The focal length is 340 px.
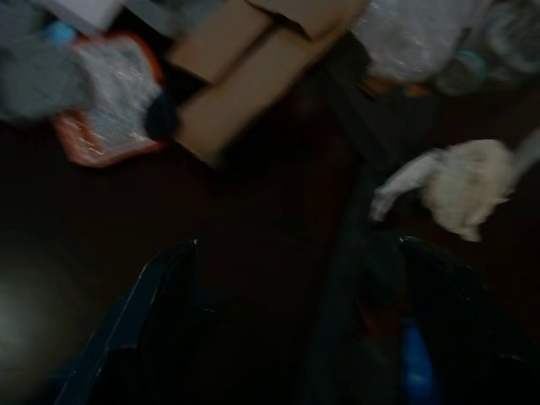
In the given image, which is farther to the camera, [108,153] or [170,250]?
[108,153]

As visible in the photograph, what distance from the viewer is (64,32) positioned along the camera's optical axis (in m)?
0.184

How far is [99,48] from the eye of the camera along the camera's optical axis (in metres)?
0.186

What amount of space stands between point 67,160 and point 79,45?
0.064 metres

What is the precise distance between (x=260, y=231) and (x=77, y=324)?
0.093 m

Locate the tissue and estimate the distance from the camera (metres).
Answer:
(464,191), 0.198 metres

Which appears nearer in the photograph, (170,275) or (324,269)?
(170,275)

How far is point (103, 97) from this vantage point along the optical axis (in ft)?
0.603

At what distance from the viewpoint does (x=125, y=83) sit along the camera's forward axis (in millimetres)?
187

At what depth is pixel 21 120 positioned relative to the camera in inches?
6.86

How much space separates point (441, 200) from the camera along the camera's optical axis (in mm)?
199

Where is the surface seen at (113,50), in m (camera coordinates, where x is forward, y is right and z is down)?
(0.188, -0.086, -0.082)

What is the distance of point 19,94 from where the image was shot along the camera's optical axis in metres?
0.170

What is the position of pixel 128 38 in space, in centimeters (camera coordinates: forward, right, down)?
(19.2, -8.0, -9.0)

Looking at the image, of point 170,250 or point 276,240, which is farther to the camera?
point 276,240

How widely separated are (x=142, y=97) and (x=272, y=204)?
9.3 centimetres

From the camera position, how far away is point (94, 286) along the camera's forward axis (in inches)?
6.10

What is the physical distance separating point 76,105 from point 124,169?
0.041m
